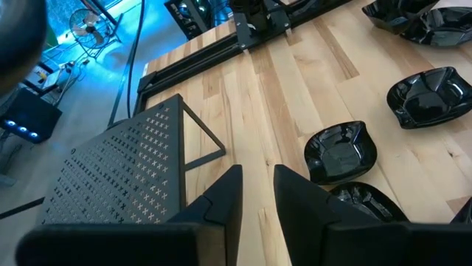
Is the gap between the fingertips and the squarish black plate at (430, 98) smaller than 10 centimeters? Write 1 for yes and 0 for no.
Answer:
0
